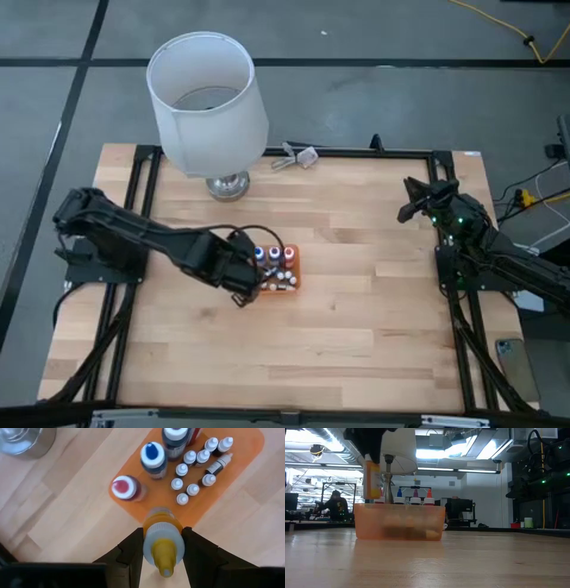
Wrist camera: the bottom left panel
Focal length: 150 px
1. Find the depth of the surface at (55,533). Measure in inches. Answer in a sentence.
The surface at (55,533) is at a depth of 11.9 in.
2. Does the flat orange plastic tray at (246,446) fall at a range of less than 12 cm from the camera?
no
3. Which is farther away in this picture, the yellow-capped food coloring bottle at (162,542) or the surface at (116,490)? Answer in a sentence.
Looking at the yellow-capped food coloring bottle at (162,542) and the surface at (116,490), the one further back is the surface at (116,490).
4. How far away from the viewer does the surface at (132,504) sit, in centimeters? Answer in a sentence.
The distance from the camera to the surface at (132,504) is 27.8 cm.
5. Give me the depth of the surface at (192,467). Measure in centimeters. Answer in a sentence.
The z-distance from the camera to the surface at (192,467) is 25.9 cm.
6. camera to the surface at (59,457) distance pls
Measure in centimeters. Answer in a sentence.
The surface at (59,457) sits 29.3 cm from the camera.
